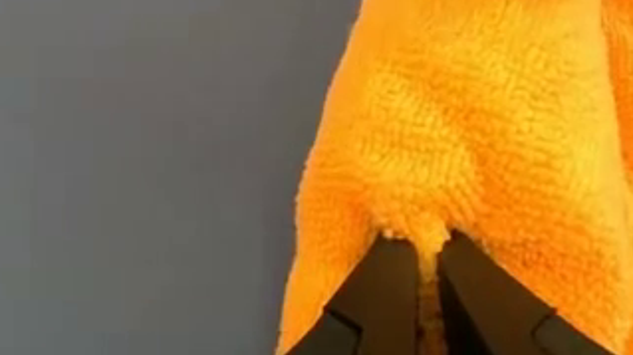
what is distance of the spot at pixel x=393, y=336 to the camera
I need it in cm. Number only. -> 6.9
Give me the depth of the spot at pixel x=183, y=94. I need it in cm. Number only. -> 15.1
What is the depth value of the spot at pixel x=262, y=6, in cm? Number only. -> 16.4
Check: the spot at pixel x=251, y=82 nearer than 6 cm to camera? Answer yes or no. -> no
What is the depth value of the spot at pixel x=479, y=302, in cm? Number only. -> 7.7
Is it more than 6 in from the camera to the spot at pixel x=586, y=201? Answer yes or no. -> no
